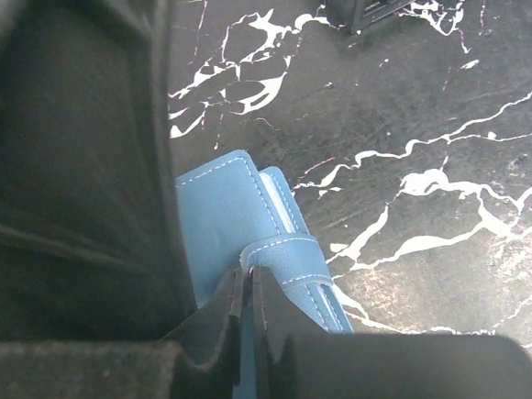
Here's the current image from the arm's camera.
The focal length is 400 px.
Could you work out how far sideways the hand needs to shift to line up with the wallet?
The side offset from the fingertips to the wallet works out to 0.004 m to the right.
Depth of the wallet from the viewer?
The distance from the camera to the wallet comes out to 0.158 m.
